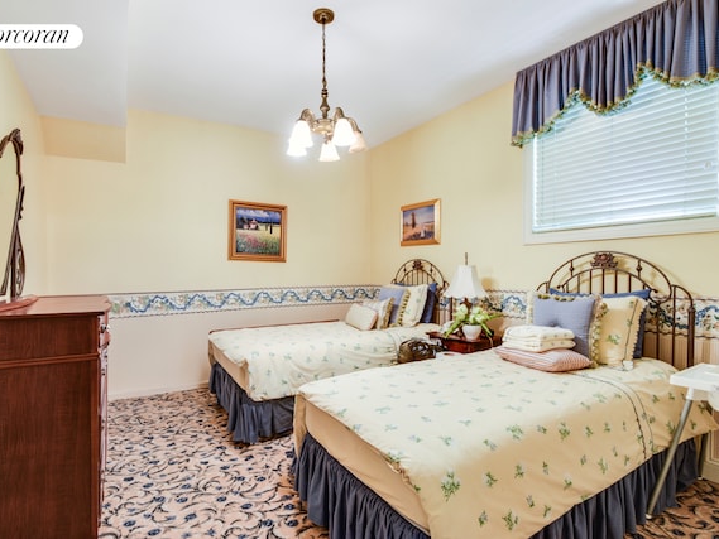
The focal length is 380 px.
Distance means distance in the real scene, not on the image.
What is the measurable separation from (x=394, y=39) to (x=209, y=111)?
208 cm

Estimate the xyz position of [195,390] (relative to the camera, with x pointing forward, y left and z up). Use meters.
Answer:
(3.82, 1.68, -1.24)

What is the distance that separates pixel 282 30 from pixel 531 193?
7.41ft

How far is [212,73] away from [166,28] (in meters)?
0.61

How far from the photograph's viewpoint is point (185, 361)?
12.6 ft

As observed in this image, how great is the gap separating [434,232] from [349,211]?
4.28 feet

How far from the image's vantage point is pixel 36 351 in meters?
1.48

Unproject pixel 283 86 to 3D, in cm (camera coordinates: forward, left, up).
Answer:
(330, 67, 161)

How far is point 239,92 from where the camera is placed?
11.1 ft

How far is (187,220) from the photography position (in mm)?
3885

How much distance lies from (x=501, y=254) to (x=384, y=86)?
1.82 metres

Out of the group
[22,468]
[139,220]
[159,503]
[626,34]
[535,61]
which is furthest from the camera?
[139,220]

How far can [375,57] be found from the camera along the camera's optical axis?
2883 millimetres

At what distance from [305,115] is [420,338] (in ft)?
6.83

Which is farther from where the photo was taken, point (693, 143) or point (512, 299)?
point (512, 299)

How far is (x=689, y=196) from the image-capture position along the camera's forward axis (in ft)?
7.67

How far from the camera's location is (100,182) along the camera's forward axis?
348 centimetres

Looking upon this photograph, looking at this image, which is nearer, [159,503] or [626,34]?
[159,503]

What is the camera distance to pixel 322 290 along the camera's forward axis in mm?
4704

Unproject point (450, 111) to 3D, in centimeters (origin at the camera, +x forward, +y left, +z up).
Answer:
(391, -93, 162)

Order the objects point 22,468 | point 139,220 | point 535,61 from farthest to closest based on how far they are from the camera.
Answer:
point 139,220 → point 535,61 → point 22,468

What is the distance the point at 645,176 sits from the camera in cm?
253

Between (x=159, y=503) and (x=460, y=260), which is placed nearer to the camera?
(x=159, y=503)
